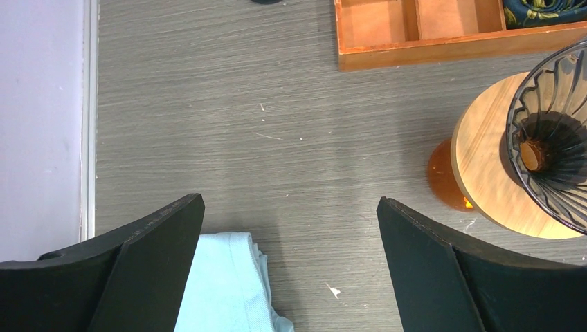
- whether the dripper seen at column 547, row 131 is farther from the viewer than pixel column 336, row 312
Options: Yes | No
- No
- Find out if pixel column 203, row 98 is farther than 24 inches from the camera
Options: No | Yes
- No
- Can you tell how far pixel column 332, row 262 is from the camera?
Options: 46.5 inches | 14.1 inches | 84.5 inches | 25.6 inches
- 14.1 inches
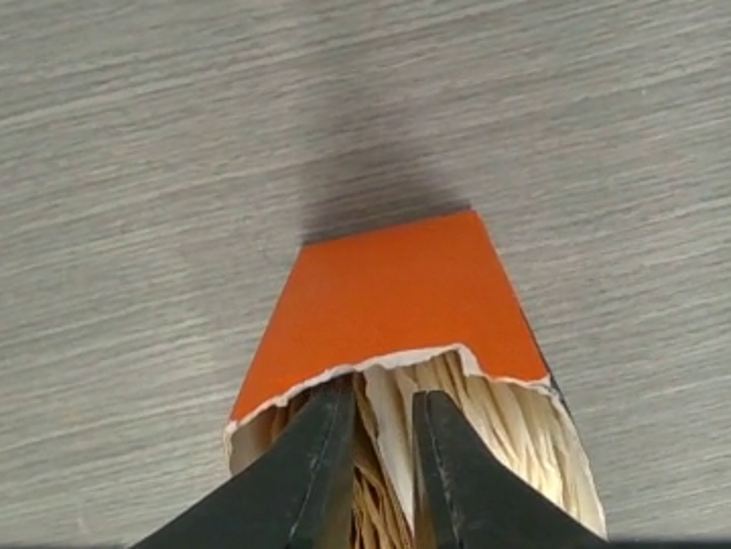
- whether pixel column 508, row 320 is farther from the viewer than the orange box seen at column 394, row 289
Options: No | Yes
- No
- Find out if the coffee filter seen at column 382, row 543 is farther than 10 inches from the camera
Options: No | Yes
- No
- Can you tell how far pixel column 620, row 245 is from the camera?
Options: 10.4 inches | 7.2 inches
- 10.4 inches
